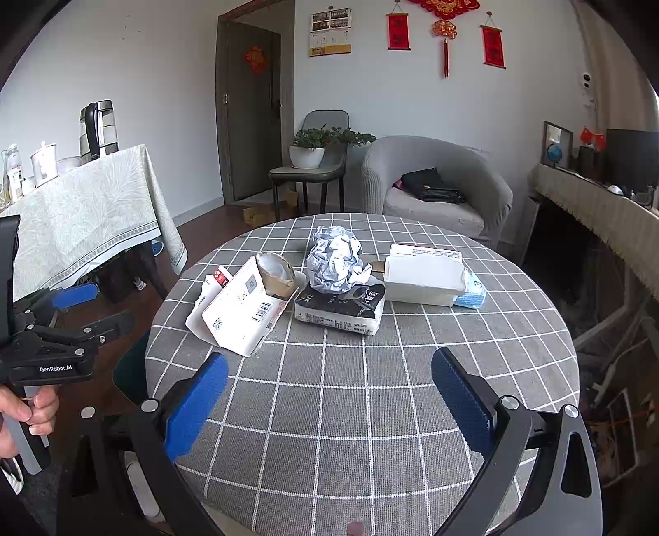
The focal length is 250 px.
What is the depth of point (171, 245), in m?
0.674
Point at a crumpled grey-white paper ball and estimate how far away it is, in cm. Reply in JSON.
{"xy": [336, 263], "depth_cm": 21.3}
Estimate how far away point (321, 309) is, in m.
0.209
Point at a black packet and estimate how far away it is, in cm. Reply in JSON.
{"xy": [342, 309], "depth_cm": 20.9}
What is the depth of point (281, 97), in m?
2.288
